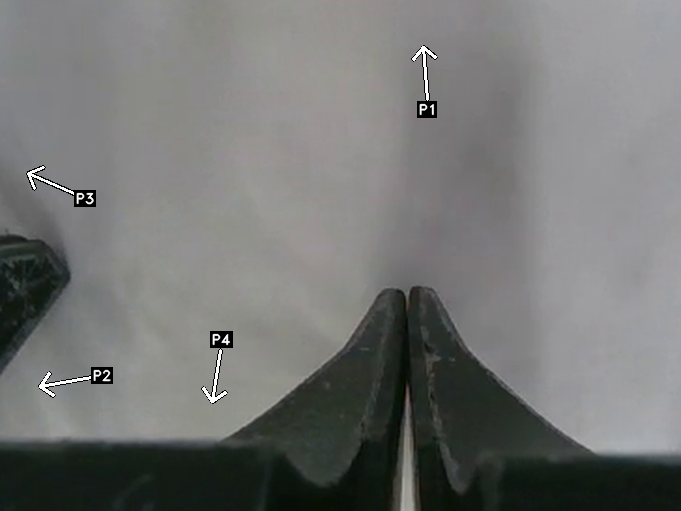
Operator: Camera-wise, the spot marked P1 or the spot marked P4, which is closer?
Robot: The spot marked P1.
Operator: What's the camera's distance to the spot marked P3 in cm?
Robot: ~17.2 cm.
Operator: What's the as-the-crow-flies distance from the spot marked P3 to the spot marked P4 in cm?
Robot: ~6.7 cm.
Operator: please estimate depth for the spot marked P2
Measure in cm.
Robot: ~19.6 cm.
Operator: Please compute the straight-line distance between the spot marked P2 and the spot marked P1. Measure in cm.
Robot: ~12.9 cm.
